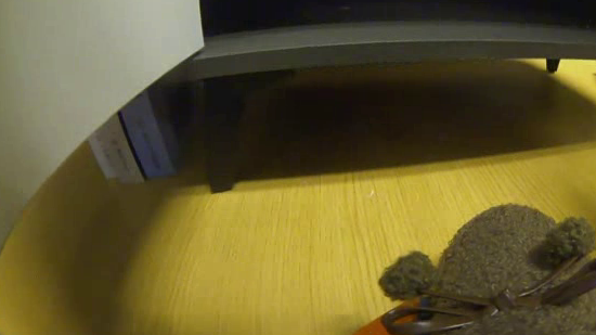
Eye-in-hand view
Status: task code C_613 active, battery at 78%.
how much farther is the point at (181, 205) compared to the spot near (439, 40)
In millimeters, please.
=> The gap is 95 millimeters.
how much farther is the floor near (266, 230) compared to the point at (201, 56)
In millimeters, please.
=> About 41 millimeters.
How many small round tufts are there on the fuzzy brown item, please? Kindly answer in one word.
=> Two
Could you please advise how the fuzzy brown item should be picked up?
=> Grip its soft body gently.
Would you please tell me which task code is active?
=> The active task code is C_613.
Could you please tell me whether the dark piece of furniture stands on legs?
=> Yes, it does.
